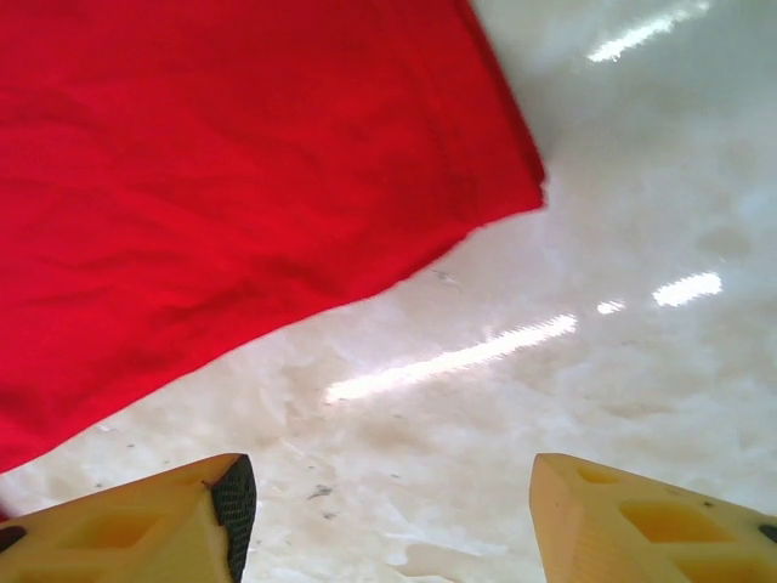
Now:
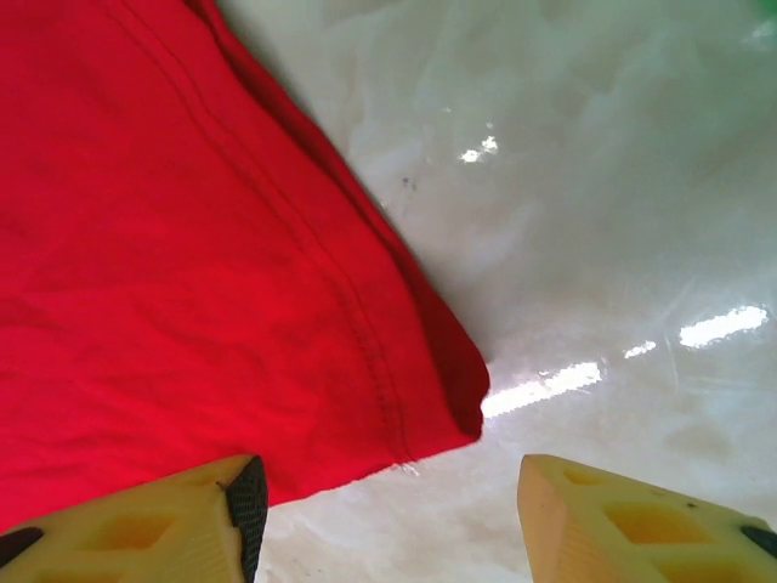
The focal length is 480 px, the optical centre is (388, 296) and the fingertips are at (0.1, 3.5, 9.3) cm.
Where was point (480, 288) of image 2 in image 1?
[550, 82]
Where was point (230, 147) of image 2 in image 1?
out of view
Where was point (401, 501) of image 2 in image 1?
[437, 318]
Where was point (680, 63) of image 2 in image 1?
out of view
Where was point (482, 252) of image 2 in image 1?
[557, 38]
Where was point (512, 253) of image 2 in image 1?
[587, 41]
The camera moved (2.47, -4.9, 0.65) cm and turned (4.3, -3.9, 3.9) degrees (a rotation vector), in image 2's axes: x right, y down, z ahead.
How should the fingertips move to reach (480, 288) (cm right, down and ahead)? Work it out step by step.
Same point in image 1: (550, 82)
Lens distortion: small
With the camera's turn undone = (550, 82) rotated by (-4.3, 3.9, -3.9) degrees = (568, 108)
Shift in y = 108 - 288 = -180 px
Pixels from centre = 108 - 296 = -188 px
Depth = (focal length * move down - pixels from centre * move ahead) / shift = (480 * (-4.9) - (-188) * 0.65) / (-180) = (-2352 - (-122.2)) / (-180) = -2229.8 / (-180) = 12.4 cm
Right of the camera = (x - centre x) * depth / focal length = (480 - 388) * 12.4 / 480 = 2.4 cm
Down from the camera = (y - centre y) * depth / focal length = (288 - 296) * 12.4 / 480 = -0.2 cm
Offset = (right, down, depth) - fingertips = (2.4, -0.2, 12.4) - (0.1, 3.5, 9.3) = (2.3, -3.7, 3.1) cm
Would closing now pinch that exact spot? no
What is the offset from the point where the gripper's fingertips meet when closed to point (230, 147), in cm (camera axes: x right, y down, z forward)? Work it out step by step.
Same point in image 1: out of view, so can't triangulate
Depth by eye ~ 12.2 cm
Right of the camera = (x - centre x) * depth / focal length = (230 - 388) * 12.2 / 480 = -4.0 cm
Down from the camera = (y - centre y) * depth / focal length = (147 - 296) * 12.2 / 480 = -3.8 cm
Offset = (right, down, depth) - fingertips = (-4.0, -3.8, 12.2) - (0.1, 3.5, 9.3) = (-4.1, -7.3, 2.9) cm
Would closing now pinch that exact spot? no
